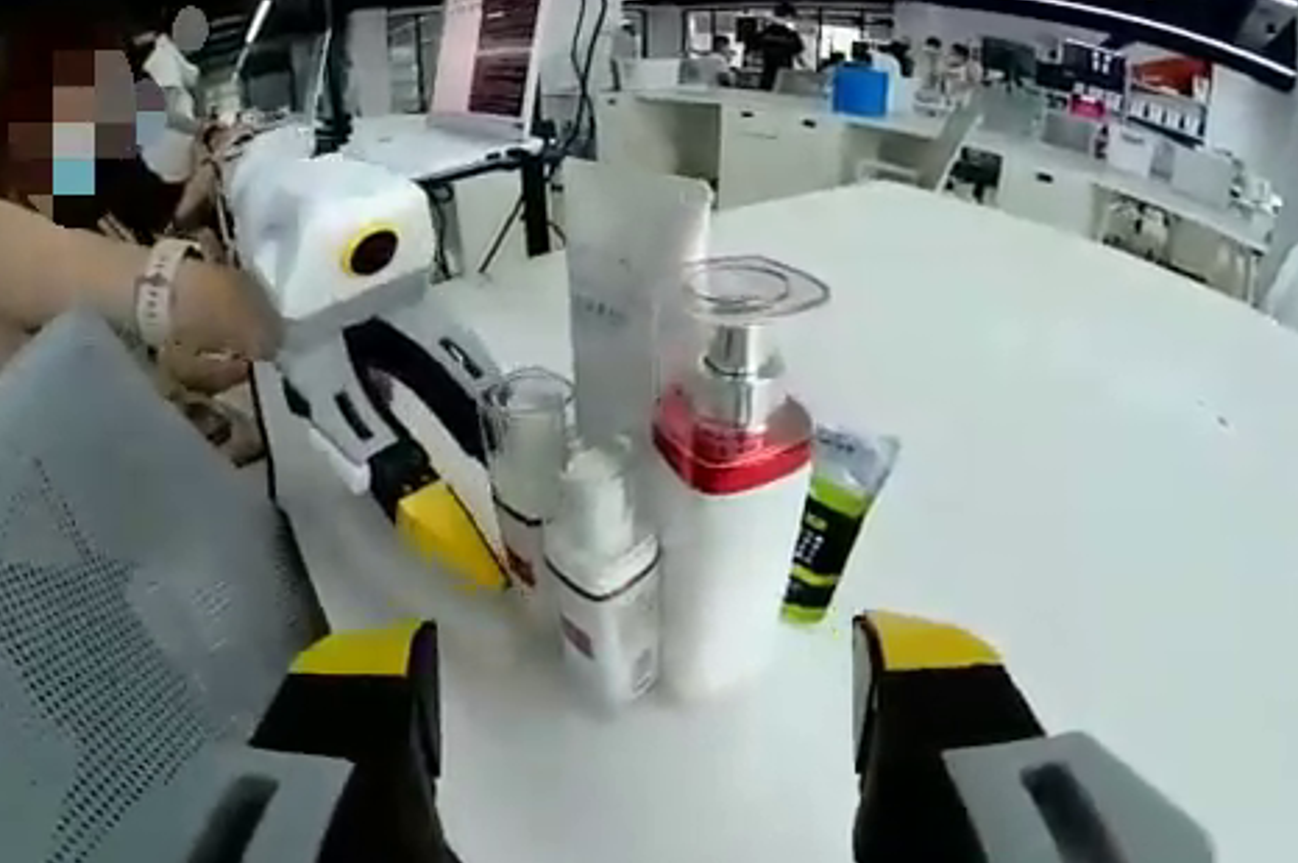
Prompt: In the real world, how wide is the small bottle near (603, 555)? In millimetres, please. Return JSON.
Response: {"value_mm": 33}

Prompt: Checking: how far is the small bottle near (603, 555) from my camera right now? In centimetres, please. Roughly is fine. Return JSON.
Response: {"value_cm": 16}

